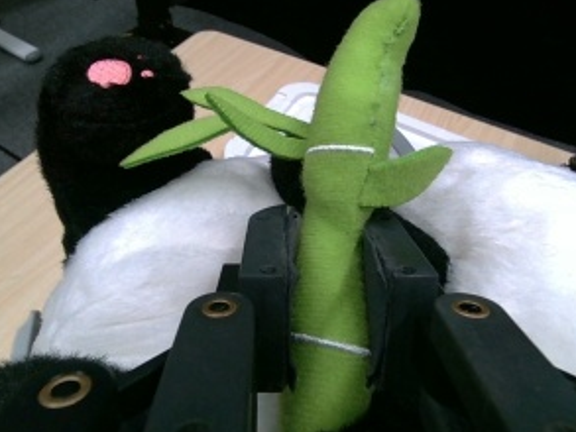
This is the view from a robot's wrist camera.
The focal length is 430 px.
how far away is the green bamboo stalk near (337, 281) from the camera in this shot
Around 9.0 centimeters.

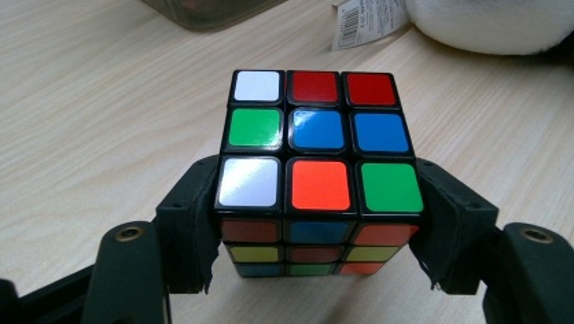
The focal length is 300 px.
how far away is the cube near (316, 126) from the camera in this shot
Around 8.5 centimeters.

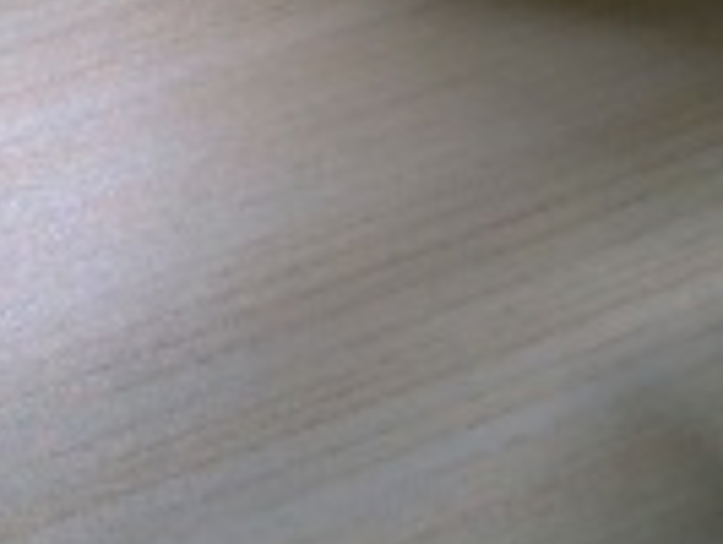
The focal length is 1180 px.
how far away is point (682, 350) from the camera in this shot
Around 11.3 centimeters.

